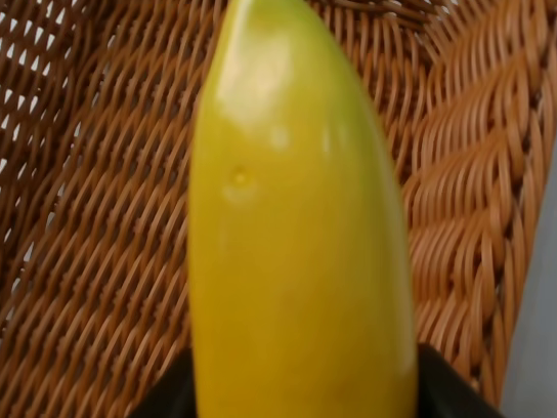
Is the surface at (68,92) more distant from the camera than 10 centimetres?
A: Yes
B: No
A: Yes
Is the surface at (347,267) more distant from the camera than 3.6 centimetres?
A: No
B: Yes
B: Yes
Is the surface at (279,127) more distant from the camera than 14 centimetres?
A: No
B: Yes
A: No
Is the surface at (198,10) more distant from the camera than 60 centimetres?
A: No
B: Yes
A: No
Is the surface at (113,8) more distant from the camera than 12 centimetres?
A: No
B: Yes
B: Yes
Is the surface at (297,252) more distant from the camera than 6.1 centimetres?
A: Yes
B: No
A: Yes
Checking: how far is the surface at (177,128) from my camera right now?
A: 41.6 centimetres
B: 127.2 centimetres
C: 23.8 centimetres
D: 72.7 centimetres
C: 23.8 centimetres
distance from the surface at (113,8) to the surface at (347,267)?
A: 21.3 centimetres
B: 54.3 centimetres
C: 34.0 centimetres
A: 21.3 centimetres
